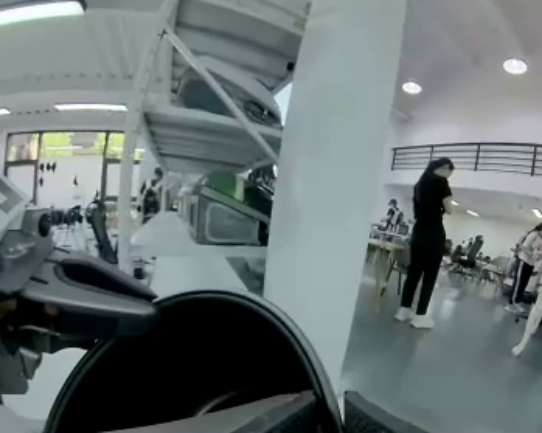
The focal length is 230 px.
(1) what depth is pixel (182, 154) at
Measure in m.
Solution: About 1.428 m.
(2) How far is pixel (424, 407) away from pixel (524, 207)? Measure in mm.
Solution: About 5325 mm.
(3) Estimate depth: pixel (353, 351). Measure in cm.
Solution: About 147.6 cm.
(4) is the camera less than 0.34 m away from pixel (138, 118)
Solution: No.
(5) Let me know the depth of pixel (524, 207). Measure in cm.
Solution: About 331.1 cm.
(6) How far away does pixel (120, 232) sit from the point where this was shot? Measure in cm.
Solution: About 66.6 cm.
